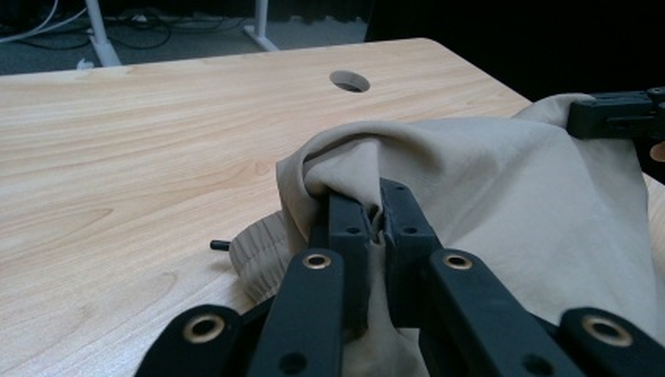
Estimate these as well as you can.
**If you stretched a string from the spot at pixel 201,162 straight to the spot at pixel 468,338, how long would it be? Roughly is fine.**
~25 centimeters.

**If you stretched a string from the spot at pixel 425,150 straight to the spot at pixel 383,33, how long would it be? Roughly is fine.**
~134 centimeters.

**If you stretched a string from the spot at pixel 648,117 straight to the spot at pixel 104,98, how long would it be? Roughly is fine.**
~40 centimeters.

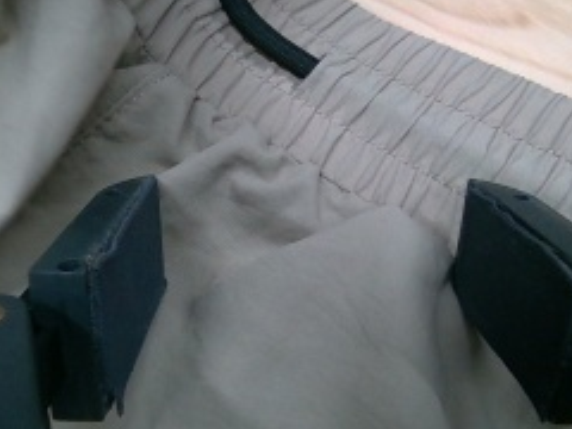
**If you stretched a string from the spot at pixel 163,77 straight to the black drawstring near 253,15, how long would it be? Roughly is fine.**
~3 centimeters.

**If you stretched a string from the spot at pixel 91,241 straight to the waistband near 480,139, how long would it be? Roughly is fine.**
~9 centimeters.

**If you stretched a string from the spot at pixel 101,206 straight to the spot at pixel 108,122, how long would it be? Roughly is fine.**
~5 centimeters.

